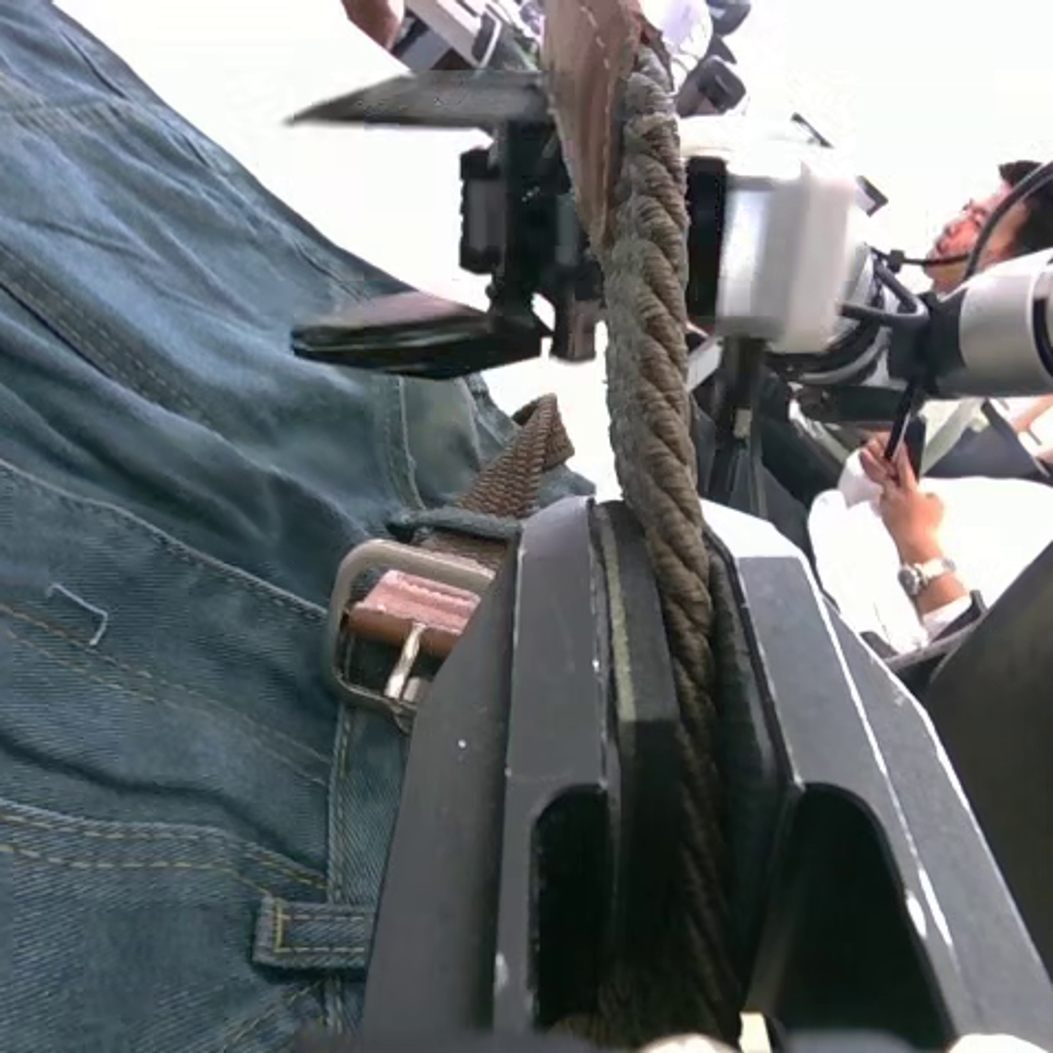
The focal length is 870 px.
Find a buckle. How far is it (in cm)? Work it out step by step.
Position in the image: (422, 604)
Opposite edges: (349, 695), (427, 550)
Size in the image = sqrt((427 - 349)^2 + (695 - 550)^2) = 165 px
Actual size: about 4.3 cm
Depth = focal length * actual size / size in the image = 870 * 4.3 / 165 = 22.7 cm
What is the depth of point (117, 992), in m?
0.158
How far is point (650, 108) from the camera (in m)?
0.088
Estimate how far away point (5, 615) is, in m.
0.186
